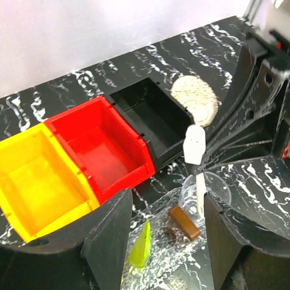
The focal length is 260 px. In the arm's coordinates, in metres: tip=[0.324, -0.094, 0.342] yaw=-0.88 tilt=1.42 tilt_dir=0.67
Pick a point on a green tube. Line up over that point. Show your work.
Green tube: at (140, 246)
Spot straight below the gripper: (137, 278)
Offset right in the image ≈ -0.004 m
Offset up in the image ≈ 0.019 m
Image right, in the arm's axes = (cos(yaw), sin(yaw)) = (cos(-0.88), sin(-0.88)) = (0.637, -0.771)
Image up, in the arm's axes = (-sin(yaw), cos(yaw)) = (0.771, 0.637)
Move = offset right × image right + offset up × image up = -0.004 × (0.637, -0.771) + 0.019 × (0.771, 0.637) = (0.012, 0.015) m
Goal = tip + move = (0.324, -0.094) + (0.012, 0.015) = (0.336, -0.079) m
Length of the move = √(0.012² + 0.015²) = 0.019 m
Lined up to begin with (within 0.02 m)? 0.019 < 0.02, so yes
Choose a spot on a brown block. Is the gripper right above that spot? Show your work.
Brown block: at (184, 223)
Spot straight below the gripper: (137, 278)
Offset right in the image ≈ 0.064 m
Offset up in the image ≈ 0.071 m
Image right, in the arm's axes = (cos(yaw), sin(yaw)) = (cos(-0.88), sin(-0.88)) = (0.637, -0.771)
Image up, in the arm's axes = (-sin(yaw), cos(yaw)) = (0.771, 0.637)
Move = offset right × image right + offset up × image up = 0.064 × (0.637, -0.771) + 0.071 × (0.771, 0.637) = (0.096, -0.004) m
Goal = tip + move = (0.324, -0.094) + (0.096, -0.004) = (0.420, -0.098) m
Length of the move = √(0.096² + (-0.004)²) = 0.096 m
Lined up (within 0.02 m)? 0.096 ≥ 0.02, so no
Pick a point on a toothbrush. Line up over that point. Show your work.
Toothbrush: at (194, 143)
Spot straight below the gripper: (137, 278)
Offset right in the image ≈ 0.027 m
Offset up in the image ≈ 0.065 m
Image right, in the arm's axes = (cos(yaw), sin(yaw)) = (cos(-0.88), sin(-0.88)) = (0.637, -0.771)
Image up, in the arm's axes = (-sin(yaw), cos(yaw)) = (0.771, 0.637)
Move = offset right × image right + offset up × image up = 0.027 × (0.637, -0.771) + 0.065 × (0.771, 0.637) = (0.067, 0.021) m
Goal = tip + move = (0.324, -0.094) + (0.067, 0.021) = (0.391, -0.073) m
Length of the move = √(0.067² + 0.021²) = 0.070 m
Lined up to begin with (within 0.02 m)? 0.070 ≥ 0.02, so no
